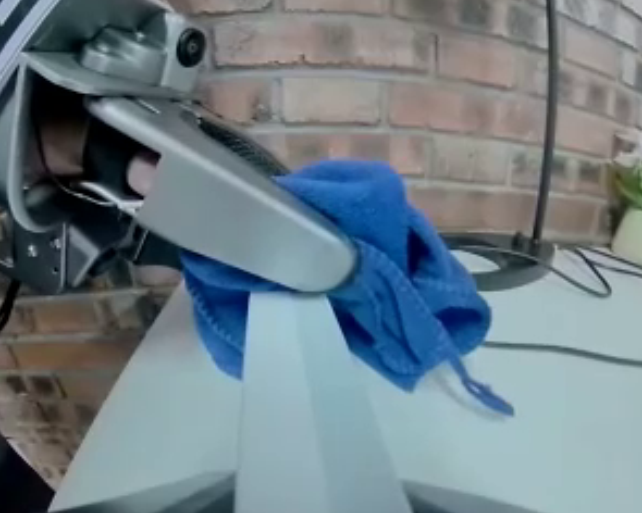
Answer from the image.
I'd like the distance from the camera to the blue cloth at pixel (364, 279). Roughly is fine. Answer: Approximately 12 cm.
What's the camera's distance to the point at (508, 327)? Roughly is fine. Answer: Approximately 21 cm.
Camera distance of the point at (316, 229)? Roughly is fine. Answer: Approximately 11 cm.
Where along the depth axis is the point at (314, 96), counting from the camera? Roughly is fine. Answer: Approximately 35 cm.
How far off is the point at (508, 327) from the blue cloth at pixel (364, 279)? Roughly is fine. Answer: Approximately 15 cm.
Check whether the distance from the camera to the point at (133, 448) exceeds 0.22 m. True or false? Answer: False.
